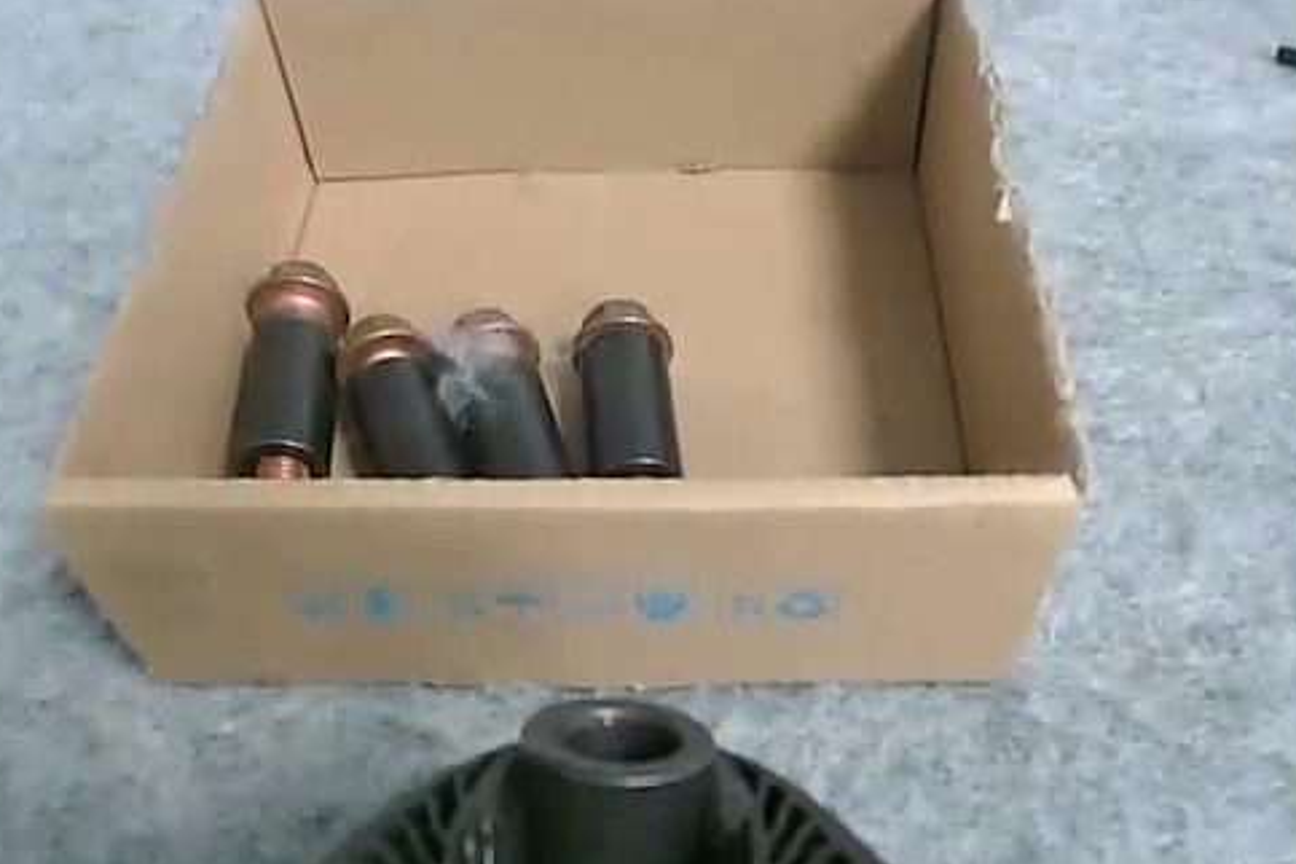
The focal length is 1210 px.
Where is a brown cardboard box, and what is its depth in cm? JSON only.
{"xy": [744, 148], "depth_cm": 29.1}
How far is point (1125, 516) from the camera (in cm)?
23.0
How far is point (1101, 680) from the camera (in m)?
0.21
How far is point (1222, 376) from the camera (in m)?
0.25
